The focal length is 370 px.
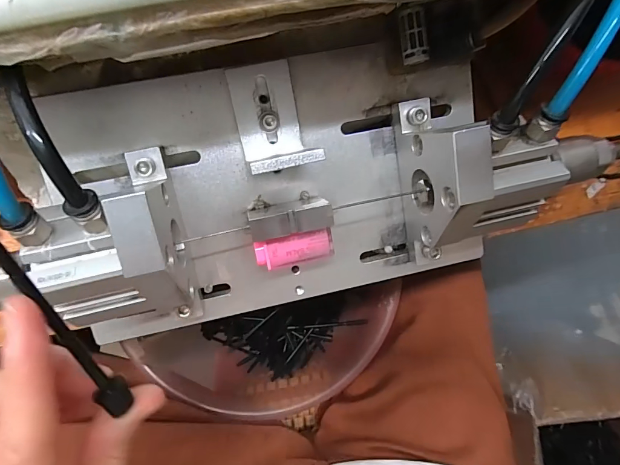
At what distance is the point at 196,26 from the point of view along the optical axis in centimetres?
13.8

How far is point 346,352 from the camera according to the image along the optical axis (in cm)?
49.0

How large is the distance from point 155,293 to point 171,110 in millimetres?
109

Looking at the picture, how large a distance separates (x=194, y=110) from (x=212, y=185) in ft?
0.153

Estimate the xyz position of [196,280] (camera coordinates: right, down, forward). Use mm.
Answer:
(-75, 31, 238)

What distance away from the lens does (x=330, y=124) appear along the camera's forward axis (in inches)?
9.19

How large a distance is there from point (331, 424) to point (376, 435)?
5.0cm

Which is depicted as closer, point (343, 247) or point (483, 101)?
point (343, 247)

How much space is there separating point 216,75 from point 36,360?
6.70 inches

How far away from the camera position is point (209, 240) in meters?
0.237

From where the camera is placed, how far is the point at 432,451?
15.01 inches

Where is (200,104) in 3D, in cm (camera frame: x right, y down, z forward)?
(-6.7, -7.8, 21.4)

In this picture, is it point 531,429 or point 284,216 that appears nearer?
point 284,216

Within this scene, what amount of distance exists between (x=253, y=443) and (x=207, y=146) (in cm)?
32.8

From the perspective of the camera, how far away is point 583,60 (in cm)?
17.7

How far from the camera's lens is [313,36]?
0.785 ft

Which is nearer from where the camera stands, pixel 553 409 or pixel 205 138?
pixel 205 138

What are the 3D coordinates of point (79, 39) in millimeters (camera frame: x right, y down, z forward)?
(-89, -74, 131)

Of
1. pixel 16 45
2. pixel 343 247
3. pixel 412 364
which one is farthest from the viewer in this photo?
pixel 412 364

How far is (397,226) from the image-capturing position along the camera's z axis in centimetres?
25.9

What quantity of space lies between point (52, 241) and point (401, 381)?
36.1 centimetres

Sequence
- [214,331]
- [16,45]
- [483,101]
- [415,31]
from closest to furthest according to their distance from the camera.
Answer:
[16,45] → [415,31] → [483,101] → [214,331]

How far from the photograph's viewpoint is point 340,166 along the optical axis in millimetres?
241
